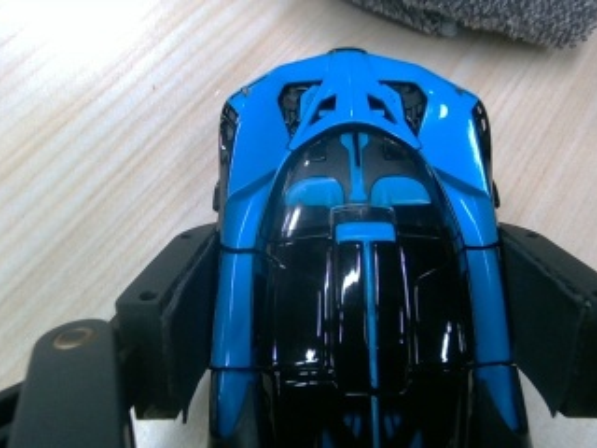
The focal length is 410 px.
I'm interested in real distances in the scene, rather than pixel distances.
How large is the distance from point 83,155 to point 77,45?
42 millimetres

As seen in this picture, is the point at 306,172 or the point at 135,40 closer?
the point at 306,172

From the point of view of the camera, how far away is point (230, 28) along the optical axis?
14.0 centimetres

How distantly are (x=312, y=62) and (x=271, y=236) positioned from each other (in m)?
0.044

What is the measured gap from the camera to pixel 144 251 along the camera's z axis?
116mm

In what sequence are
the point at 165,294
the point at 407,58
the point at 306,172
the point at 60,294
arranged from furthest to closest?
the point at 407,58 → the point at 60,294 → the point at 306,172 → the point at 165,294

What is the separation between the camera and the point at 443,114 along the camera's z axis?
0.089 metres

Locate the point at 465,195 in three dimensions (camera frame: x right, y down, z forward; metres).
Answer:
(0.035, -0.006, 0.083)

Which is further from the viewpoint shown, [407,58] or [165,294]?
[407,58]

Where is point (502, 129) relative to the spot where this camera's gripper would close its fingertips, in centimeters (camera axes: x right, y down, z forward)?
(5.1, -3.8, 1.3)

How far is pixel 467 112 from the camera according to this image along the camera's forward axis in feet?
0.291

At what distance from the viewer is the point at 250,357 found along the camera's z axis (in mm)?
77

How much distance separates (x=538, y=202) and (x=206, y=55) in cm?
11.6

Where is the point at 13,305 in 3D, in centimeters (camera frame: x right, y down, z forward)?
(-7.7, 2.2, 11.2)

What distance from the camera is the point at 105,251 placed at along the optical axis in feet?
0.381

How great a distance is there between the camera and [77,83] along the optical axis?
0.134 m

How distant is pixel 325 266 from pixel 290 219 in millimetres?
12

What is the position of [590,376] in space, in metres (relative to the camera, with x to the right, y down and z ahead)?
(0.046, 0.024, 0.062)

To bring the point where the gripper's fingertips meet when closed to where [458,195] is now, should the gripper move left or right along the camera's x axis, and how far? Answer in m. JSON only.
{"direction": "right", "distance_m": 0.019}

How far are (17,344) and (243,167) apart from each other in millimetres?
78

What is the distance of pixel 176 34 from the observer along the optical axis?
140mm

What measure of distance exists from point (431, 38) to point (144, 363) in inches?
5.26

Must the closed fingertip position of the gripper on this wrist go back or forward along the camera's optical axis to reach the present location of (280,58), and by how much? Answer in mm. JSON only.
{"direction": "forward", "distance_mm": 23}

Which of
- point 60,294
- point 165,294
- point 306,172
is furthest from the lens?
point 60,294

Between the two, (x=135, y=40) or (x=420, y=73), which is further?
(x=135, y=40)

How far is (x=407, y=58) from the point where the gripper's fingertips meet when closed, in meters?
0.071

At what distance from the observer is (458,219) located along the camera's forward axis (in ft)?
0.267
